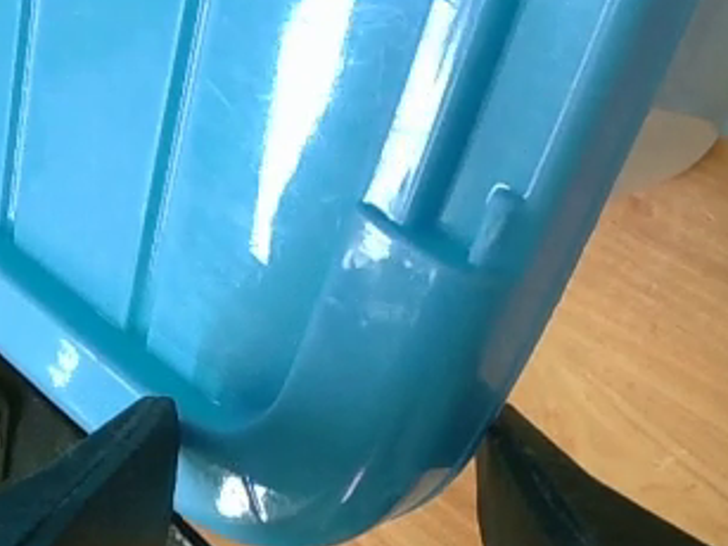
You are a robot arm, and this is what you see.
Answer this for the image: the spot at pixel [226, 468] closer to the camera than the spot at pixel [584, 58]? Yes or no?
No

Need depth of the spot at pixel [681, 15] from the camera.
That's 10.3 centimetres.

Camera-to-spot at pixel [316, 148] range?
The spot at pixel [316, 148] sits about 13.5 centimetres away.

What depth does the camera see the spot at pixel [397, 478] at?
The depth is 12.9 centimetres.

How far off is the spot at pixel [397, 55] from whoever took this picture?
It's 12.2 centimetres away.

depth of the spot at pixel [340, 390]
Estimated at 12.9 centimetres.

